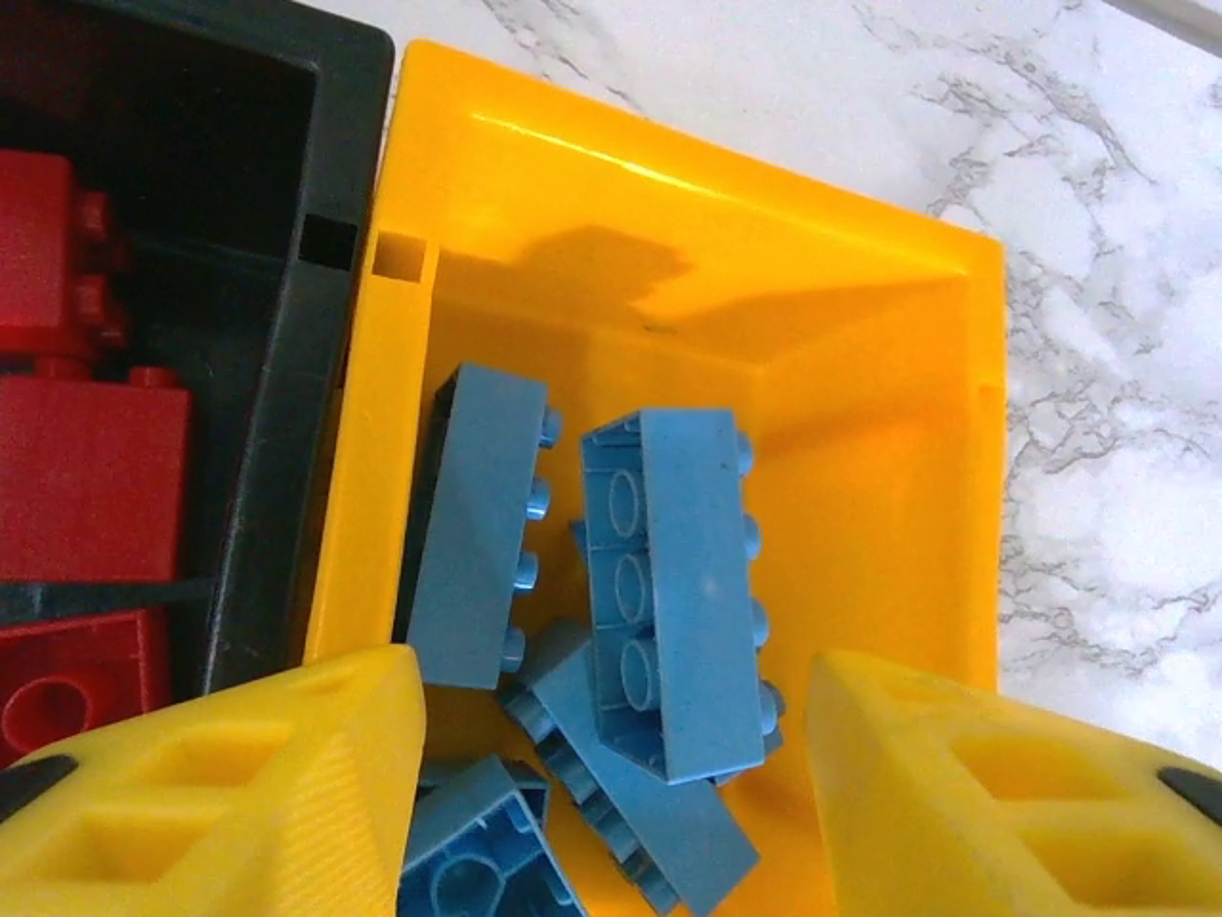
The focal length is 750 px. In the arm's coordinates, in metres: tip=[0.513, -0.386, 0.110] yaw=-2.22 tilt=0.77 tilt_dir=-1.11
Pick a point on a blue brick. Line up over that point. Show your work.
Blue brick: at (684, 705)
Going straight down, the gripper lands at: (501, 645)
Offset right in the picture ~ 0.023 m
Offset up in the picture ~ -0.007 m
Picture right, in the arm's axes = (cos(yaw), sin(yaw)) = (cos(-2.22), sin(-2.22)) = (-0.605, -0.797)
Picture up, in the arm's axes = (-sin(yaw), cos(yaw)) = (0.797, -0.605)
Move = offset right * picture right + offset up * picture up = 0.023 * (-0.605, -0.797) + (-0.007) * (0.797, -0.605) = (-0.019, -0.014) m
New position = tip + move = (0.513, -0.386) + (-0.019, -0.014) = (0.494, -0.400) m
Length of the move = sqrt((-0.019)**2 + (-0.014)**2) = 0.024 m
Already lined up (within 0.02 m)? 0.024 >= 0.02, so no
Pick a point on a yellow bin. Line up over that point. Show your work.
Yellow bin: at (566, 243)
Going straight down, the gripper lands at: (501, 645)
Offset right in the picture ~ 0.008 m
Offset up in the picture ~ 0.080 m
Picture right, in the arm's axes = (cos(yaw), sin(yaw)) = (cos(-2.22), sin(-2.22)) = (-0.605, -0.797)
Picture up, in the arm's axes = (-sin(yaw), cos(yaw)) = (0.797, -0.605)
Move = offset right * picture right + offset up * picture up = 0.008 * (-0.605, -0.797) + 0.080 * (0.797, -0.605) = (0.059, -0.055) m
New position = tip + move = (0.513, -0.386) + (0.059, -0.055) = (0.572, -0.441) m
Length of the move = sqrt(0.059**2 + (-0.055)**2) = 0.081 m
Already lined up (within 0.02 m)? 0.081 >= 0.02, so no
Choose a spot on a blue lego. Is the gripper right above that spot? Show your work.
Blue lego: at (478, 488)
Going straight down, the gripper lands at: (501, 645)
Offset right in the picture ~ -0.005 m
Offset up in the picture ~ 0.031 m
Picture right, in the arm's axes = (cos(yaw), sin(yaw)) = (cos(-2.22), sin(-2.22)) = (-0.605, -0.797)
Picture up, in the arm's axes = (-sin(yaw), cos(yaw)) = (0.797, -0.605)
Move = offset right * picture right + offset up * picture up = -0.005 * (-0.605, -0.797) + 0.031 * (0.797, -0.605) = (0.028, -0.015) m
New position = tip + move = (0.513, -0.386) + (0.028, -0.015) = (0.541, -0.401) m
Length of the move = sqrt(0.028**2 + (-0.015)**2) = 0.032 m
Lined up (within 0.02 m)? 0.032 >= 0.02, so no
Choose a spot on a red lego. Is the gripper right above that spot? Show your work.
Red lego: at (62, 247)
Going straight down, the gripper lands at: (501, 645)
Offset right in the picture ~ -0.081 m
Offset up in the picture ~ 0.070 m
Picture right, in the arm's axes = (cos(yaw), sin(yaw)) = (cos(-2.22), sin(-2.22)) = (-0.605, -0.797)
Picture up, in the arm's axes = (-sin(yaw), cos(yaw)) = (0.797, -0.605)
Move = offset right * picture right + offset up * picture up = -0.081 * (-0.605, -0.797) + 0.070 * (0.797, -0.605) = (0.105, 0.022) m
New position = tip + move = (0.513, -0.386) + (0.105, 0.022) = (0.618, -0.364) m
Length of the move = sqrt(0.105**2 + 0.022**2) = 0.107 m
Lined up (within 0.02 m)? 0.107 >= 0.02, so no
